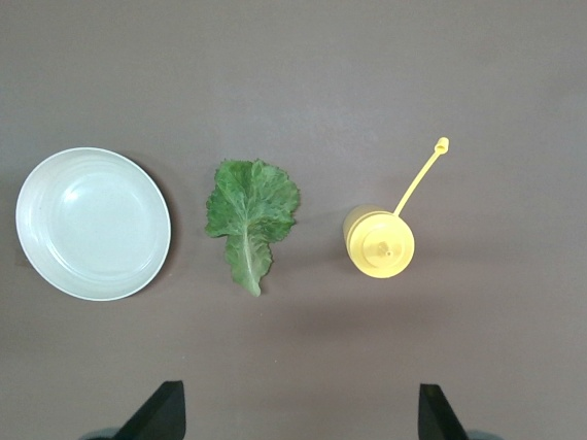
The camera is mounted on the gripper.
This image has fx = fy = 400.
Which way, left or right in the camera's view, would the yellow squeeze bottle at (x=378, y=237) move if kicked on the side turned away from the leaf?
Left.
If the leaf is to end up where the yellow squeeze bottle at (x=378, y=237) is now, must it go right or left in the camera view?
Right.
